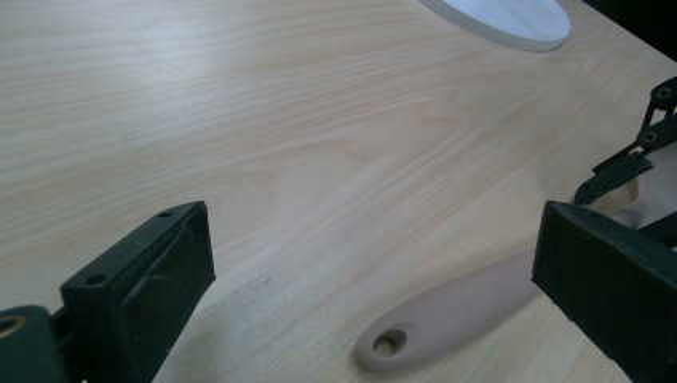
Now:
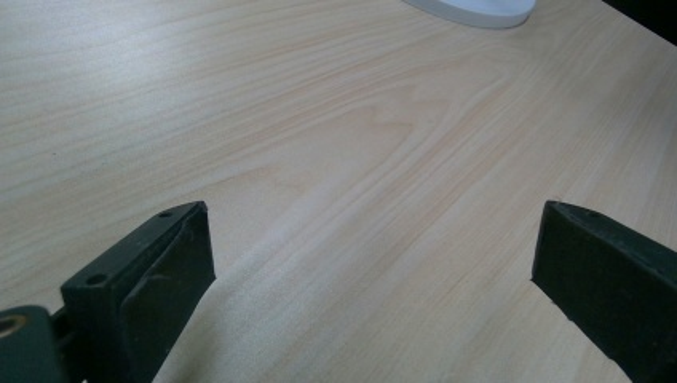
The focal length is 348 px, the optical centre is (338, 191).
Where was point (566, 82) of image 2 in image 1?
[594, 101]
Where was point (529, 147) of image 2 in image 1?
[558, 151]
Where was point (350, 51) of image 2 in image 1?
[405, 59]
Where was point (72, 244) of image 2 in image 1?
[198, 177]
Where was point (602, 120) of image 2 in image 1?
[627, 137]
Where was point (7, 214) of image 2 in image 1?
[153, 150]
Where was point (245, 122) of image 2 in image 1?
[321, 104]
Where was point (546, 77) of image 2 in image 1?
[577, 95]
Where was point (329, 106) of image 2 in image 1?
[388, 99]
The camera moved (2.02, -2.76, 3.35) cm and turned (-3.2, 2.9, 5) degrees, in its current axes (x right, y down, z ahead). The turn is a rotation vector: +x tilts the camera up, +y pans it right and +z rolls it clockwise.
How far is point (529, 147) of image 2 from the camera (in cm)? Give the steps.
Same point in image 1: (558, 151)
Lens distortion: small
Without the rotation = (558, 151) rotated by (3.2, -2.9, -5) degrees = (531, 115)
Shift in y = 115 - 147 = -32 px
Pixels from centre = 115 - 191 = -76 px
Depth = (focal length * move down - pixels from centre * move ahead) / shift = (348 * (-2.76) - (-76) * 3.35) / (-32) = (-960.48 - (-254.6)) / (-32) = -705.88 / (-32) = 22.1 cm
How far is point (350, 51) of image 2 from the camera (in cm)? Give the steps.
Same point in image 1: (405, 59)
Lens distortion: small
Without the rotation = (405, 59) rotated by (3.2, -2.9, -5) degrees = (376, 33)
Shift in x = 376 - 350 = 26 px
Pixels from centre = 376 - 338 = 38 px
Depth = (focal length * move right - pixels from centre * move ahead) / shift = (348 * 2.02 - 38 * 3.35) / 26 = (702.96 - 127.3) / 26 = 575.66 / 26 = 22.1 cm
